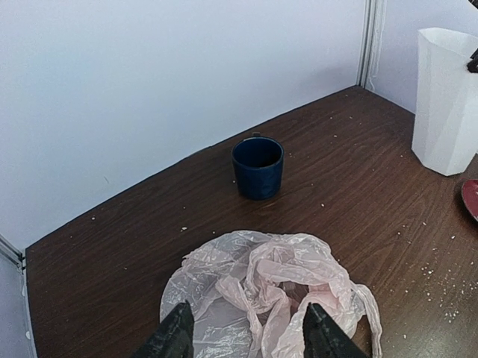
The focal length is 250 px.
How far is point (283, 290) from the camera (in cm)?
29.7
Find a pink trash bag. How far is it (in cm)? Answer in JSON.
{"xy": [249, 283], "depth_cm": 30.9}
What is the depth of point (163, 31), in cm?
38.3
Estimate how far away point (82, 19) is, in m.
0.287
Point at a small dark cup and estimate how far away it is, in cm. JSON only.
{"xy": [258, 156], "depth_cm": 47.1}
